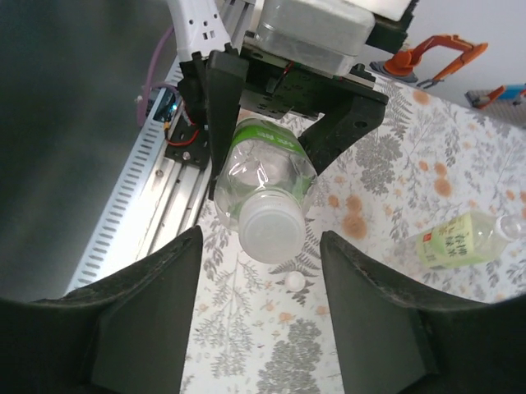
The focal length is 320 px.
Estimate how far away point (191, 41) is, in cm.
40.3
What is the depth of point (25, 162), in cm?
47.1
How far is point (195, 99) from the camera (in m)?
0.465
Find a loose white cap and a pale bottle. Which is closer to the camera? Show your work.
Loose white cap: at (293, 282), depth ≈ 49.4 cm
Pale bottle: at (461, 240), depth ≈ 40.5 cm
Comparison: 40.5 < 49.4
Closer: pale bottle
